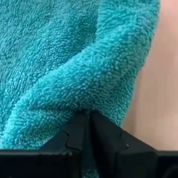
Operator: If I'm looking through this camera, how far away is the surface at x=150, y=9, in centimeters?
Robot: About 10.1cm
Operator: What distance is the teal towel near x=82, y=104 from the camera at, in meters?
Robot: About 0.095m
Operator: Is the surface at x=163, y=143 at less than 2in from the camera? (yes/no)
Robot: No
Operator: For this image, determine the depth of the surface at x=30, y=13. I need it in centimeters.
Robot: About 11.6cm
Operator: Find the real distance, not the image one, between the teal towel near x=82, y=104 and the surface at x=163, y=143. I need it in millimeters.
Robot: About 55mm
